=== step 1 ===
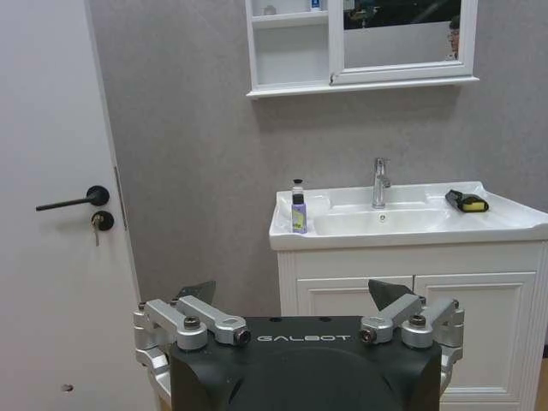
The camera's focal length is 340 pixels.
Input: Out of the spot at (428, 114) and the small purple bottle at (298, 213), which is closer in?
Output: the small purple bottle at (298, 213)
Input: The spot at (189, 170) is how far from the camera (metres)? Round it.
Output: ~1.38 m
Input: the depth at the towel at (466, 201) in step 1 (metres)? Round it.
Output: ~1.16 m
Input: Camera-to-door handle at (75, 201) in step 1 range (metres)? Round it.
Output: ~0.80 m
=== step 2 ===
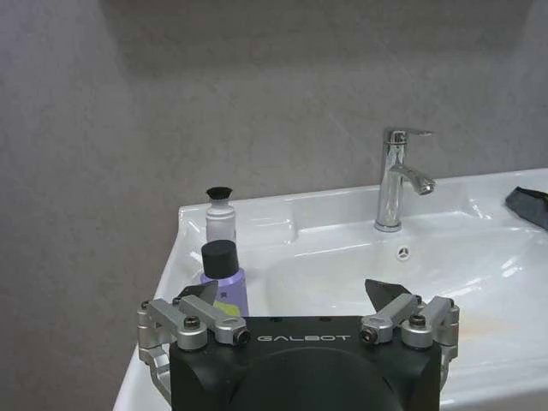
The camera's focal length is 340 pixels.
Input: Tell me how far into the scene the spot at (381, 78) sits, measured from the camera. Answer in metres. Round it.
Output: ~0.63 m
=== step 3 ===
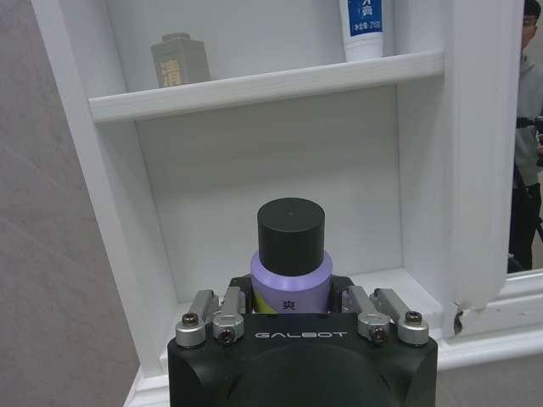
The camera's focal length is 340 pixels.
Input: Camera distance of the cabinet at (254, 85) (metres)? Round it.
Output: ~0.24 m
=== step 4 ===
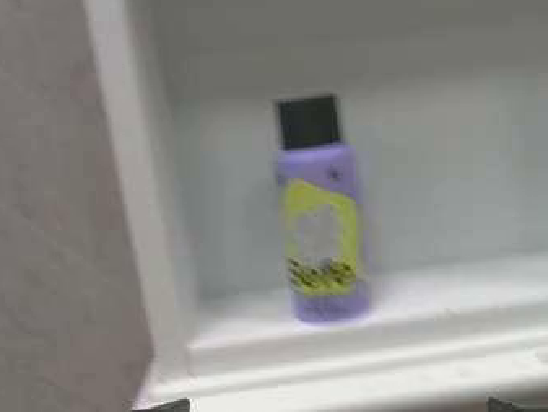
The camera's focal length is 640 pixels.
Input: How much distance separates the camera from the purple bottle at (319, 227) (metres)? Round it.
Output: ~0.34 m
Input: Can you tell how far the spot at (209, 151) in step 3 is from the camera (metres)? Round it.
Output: ~0.34 m
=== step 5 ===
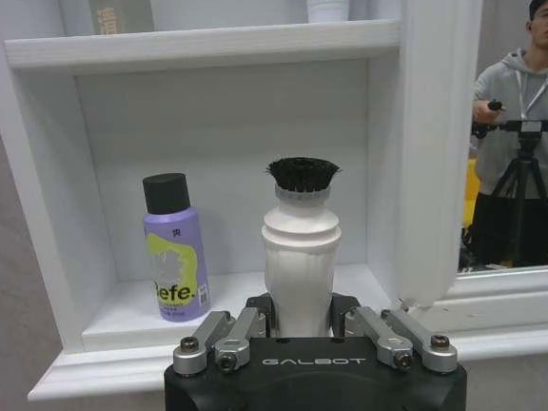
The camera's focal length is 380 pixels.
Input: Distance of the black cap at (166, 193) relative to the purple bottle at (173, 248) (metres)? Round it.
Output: ~0.04 m
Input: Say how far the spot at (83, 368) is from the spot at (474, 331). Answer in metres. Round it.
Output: ~0.32 m
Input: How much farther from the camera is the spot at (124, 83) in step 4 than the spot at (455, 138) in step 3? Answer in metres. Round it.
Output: 0.07 m
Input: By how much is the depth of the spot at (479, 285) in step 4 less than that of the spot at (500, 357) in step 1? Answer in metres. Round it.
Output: 0.63 m
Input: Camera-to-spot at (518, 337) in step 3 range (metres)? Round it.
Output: ~0.29 m
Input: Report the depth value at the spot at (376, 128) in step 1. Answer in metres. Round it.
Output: ~1.30 m
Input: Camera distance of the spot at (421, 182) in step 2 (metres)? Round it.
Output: ~0.51 m
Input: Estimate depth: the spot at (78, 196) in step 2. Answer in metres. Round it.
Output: ~0.62 m
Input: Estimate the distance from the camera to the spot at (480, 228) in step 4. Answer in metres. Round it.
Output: ~0.43 m
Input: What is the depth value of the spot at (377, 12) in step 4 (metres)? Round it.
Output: ~0.41 m
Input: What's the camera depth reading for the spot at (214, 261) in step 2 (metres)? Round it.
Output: ~0.32 m
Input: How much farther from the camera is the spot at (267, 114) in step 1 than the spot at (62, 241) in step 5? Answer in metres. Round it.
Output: 1.01 m
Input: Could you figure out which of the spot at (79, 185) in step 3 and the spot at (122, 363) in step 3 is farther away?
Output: the spot at (122, 363) in step 3
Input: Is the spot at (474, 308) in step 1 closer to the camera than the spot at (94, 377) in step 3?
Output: nope
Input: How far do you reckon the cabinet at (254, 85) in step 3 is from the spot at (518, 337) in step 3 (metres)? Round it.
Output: ~0.31 m
